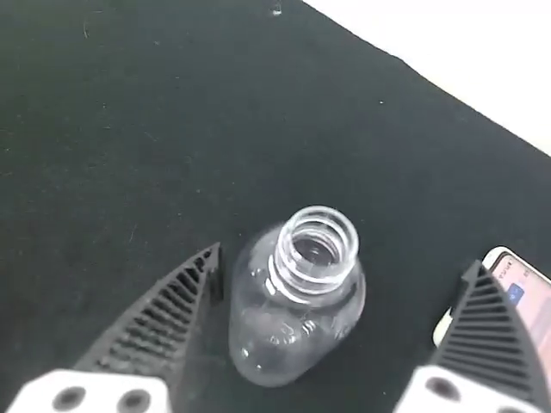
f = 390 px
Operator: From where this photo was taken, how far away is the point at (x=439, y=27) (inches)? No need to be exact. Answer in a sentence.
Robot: The distance between the lens and the point at (x=439, y=27) is 12 inches.
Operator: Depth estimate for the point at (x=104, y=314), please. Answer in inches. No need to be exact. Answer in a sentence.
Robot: Seen from the camera, the point at (x=104, y=314) lies at a depth of 7 inches.
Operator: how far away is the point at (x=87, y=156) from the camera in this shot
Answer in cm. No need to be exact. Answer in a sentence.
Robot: In this image, the depth of the point at (x=87, y=156) is roughly 23 centimeters.
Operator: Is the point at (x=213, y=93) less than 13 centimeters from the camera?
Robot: no
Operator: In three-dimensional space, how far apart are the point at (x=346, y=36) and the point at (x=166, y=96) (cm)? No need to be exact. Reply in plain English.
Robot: Straight-line distance, the point at (x=346, y=36) to the point at (x=166, y=96): 14 centimeters.
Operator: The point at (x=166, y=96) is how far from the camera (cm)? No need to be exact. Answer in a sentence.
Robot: The point at (x=166, y=96) lies at roughly 26 centimeters from the camera.
